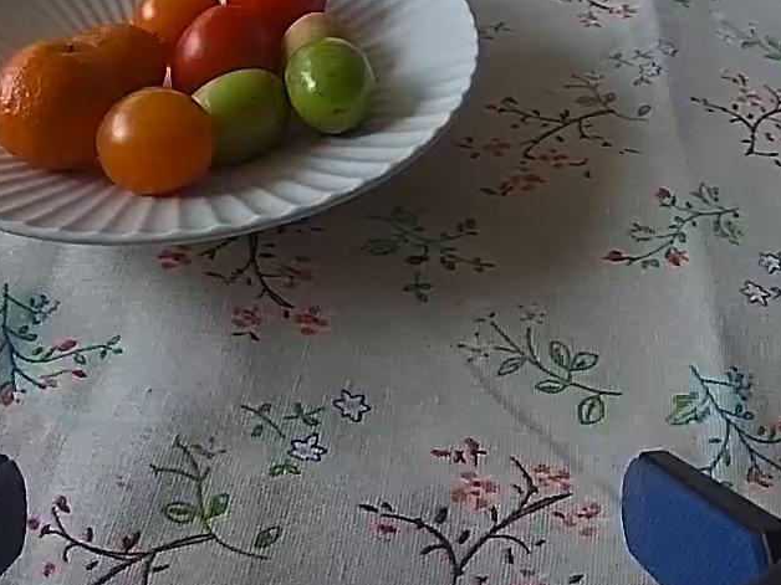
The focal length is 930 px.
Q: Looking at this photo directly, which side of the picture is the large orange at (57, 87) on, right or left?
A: Left
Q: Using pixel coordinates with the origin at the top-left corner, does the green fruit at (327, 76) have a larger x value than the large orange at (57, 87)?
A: Yes
